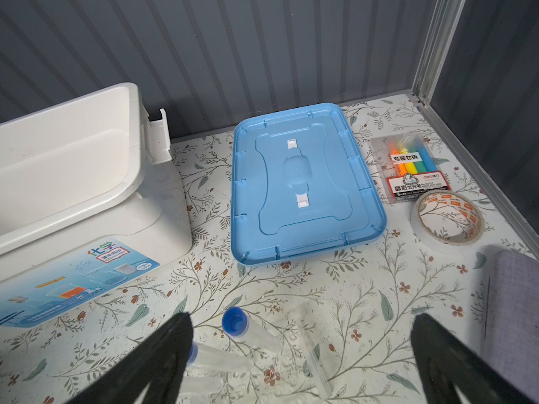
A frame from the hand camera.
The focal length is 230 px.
To point right at the grey cloth at (521, 345), the image-frame shift for the gripper is down.
The gap from the gripper tips to the blue lid at (306, 202) is around 29.7 cm.
Distance from the claw tips to the tape roll at (447, 222) is estimated at 33.8 cm.
Measured along the approach axis, the fingertips are short of the grey cloth at (521, 345) by 7.4 cm.
Lining my fingers up with the grey cloth at (521, 345) takes a sideways move of 22.0 cm to the right.
